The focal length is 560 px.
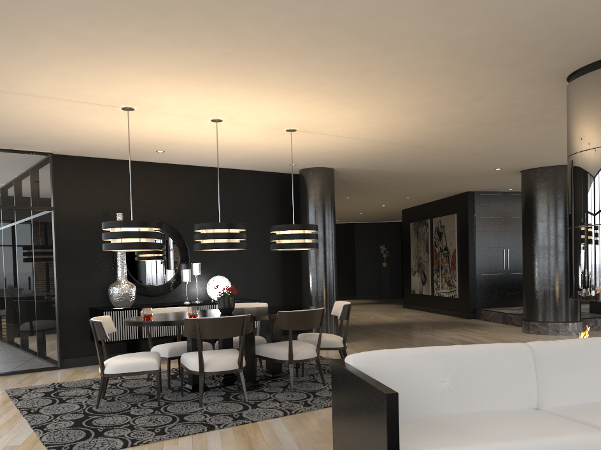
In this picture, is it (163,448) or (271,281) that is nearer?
(163,448)

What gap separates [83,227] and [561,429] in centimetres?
645

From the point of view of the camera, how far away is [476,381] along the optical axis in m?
2.70

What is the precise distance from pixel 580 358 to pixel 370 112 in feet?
11.5

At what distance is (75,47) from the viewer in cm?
392

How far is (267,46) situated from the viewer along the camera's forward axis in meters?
3.99

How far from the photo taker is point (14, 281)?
6816 mm

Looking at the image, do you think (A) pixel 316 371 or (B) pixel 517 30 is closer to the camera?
(B) pixel 517 30

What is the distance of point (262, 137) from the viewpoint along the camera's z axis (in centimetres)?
667

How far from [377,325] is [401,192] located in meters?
2.88

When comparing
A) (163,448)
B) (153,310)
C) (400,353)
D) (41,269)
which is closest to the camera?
(400,353)

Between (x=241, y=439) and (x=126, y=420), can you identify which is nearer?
(x=241, y=439)

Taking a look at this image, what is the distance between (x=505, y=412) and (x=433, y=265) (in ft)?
37.1

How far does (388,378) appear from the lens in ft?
8.58

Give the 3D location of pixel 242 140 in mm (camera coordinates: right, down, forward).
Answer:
(-680, -992, 6769)

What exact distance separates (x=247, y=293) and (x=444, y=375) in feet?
20.0

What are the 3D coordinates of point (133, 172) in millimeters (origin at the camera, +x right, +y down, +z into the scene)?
(-2277, -707, 7767)

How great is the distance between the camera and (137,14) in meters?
3.46

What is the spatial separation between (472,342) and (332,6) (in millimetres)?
6299

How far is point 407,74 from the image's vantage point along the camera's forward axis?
4645 mm

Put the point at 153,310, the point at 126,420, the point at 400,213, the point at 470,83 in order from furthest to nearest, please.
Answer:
1. the point at 400,213
2. the point at 153,310
3. the point at 470,83
4. the point at 126,420

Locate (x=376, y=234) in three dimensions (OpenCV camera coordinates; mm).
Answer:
(2697, 362, 20019)

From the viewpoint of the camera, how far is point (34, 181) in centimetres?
706
